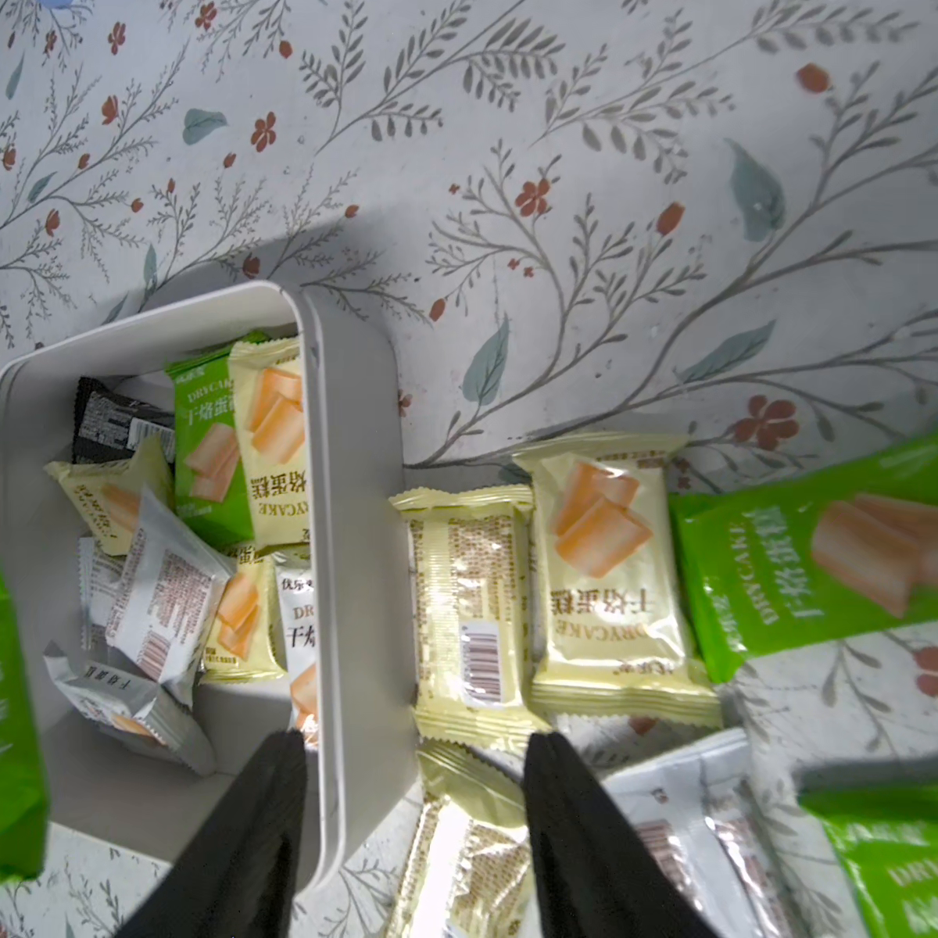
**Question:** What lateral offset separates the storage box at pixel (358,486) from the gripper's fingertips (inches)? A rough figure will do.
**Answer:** left: 1 in

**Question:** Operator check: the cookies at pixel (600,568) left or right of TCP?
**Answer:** right

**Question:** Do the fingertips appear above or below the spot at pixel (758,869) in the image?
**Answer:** above

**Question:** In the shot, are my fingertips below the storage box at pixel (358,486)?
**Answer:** yes

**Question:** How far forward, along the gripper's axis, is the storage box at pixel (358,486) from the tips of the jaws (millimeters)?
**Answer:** around 96 mm

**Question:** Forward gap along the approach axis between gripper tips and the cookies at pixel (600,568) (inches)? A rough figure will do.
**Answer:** around 3 in

